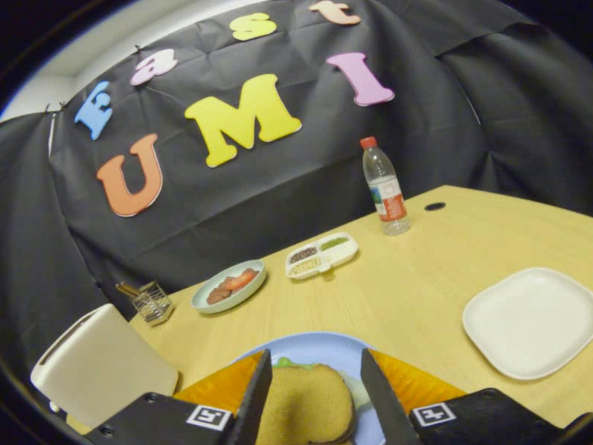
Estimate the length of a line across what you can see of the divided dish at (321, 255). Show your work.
Real span ≈ 16.5 cm
Opposite edges: (285, 271), (355, 241)
Span in pixels = √((355 − 285)² + (271 − 241)²) = 76 px
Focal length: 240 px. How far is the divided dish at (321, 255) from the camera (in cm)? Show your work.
Depth = focal length × real span / span in pixels = 240 × 16.5 / 76 = 52.1 cm
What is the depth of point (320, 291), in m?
0.397
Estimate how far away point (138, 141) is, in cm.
62.7
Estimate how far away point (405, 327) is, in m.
0.247
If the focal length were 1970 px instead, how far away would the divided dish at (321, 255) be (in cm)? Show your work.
Depth = focal length × real span / span in pixels = 1970 × 16.5 / 76 = 427.7 cm
